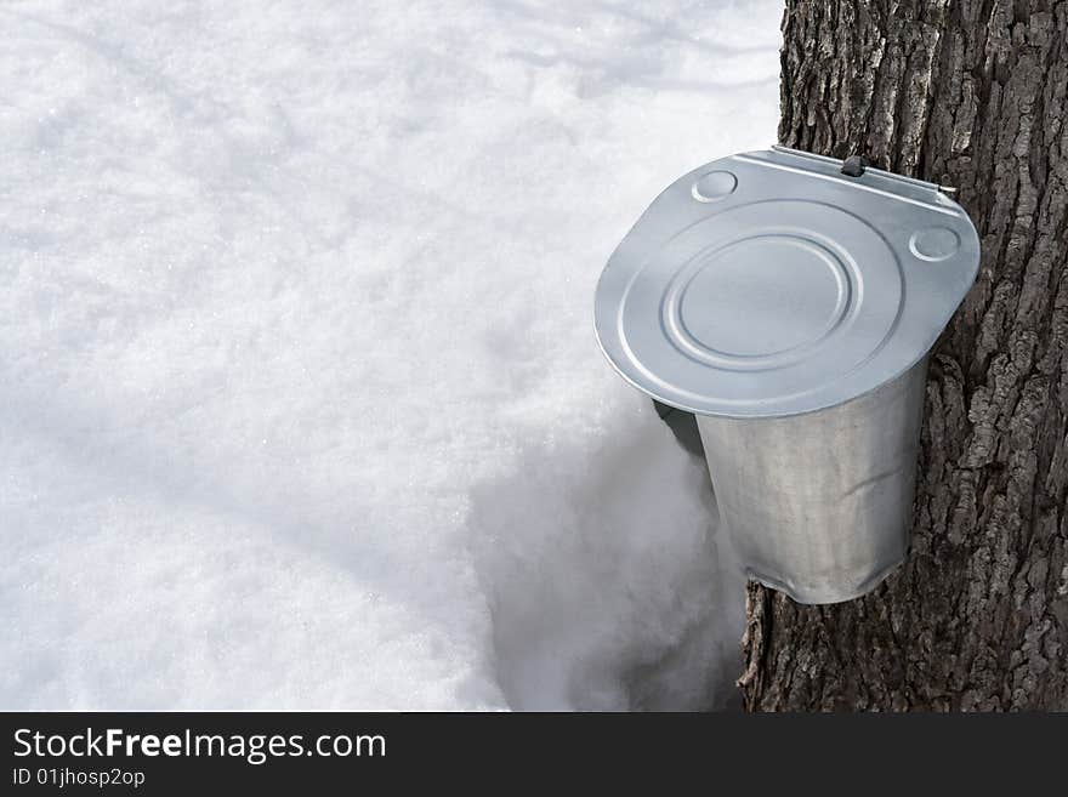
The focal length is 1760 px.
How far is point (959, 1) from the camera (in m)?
1.335
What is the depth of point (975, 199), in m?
1.382
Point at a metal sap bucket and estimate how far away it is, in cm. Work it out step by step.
Pixel: (795, 348)
Edges: (762, 152), (835, 599)
Apparent size = √((835 - 762)² + (599 - 152)²) = 453 px
Physical size ≈ 34.0 cm
Depth = focal length · physical size / apparent size = 1760 · 34.0 / 453 = 132.1 cm
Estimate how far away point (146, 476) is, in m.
1.672
